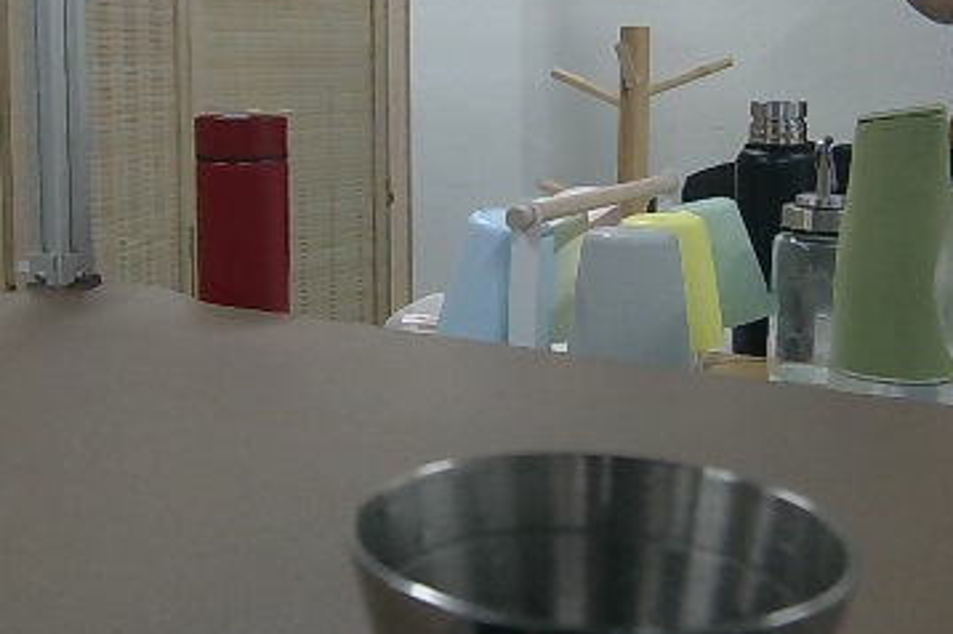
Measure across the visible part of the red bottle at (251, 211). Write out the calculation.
Physical size ~ 6.0 cm
Edge pixels: (198, 211), (288, 211)
Apparent size = 288 - 198 = 90 px
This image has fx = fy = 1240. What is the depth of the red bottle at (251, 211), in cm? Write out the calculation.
Depth = focal length * physical size / apparent size = 1240 * 6.0 / 90 = 82.7 cm
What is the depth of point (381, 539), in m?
0.215
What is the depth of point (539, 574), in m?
0.231
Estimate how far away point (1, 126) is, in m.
1.350
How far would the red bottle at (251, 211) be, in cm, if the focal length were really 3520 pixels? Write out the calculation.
Depth = focal length * physical size / apparent size = 3520 * 6.0 / 90 = 234.7 cm
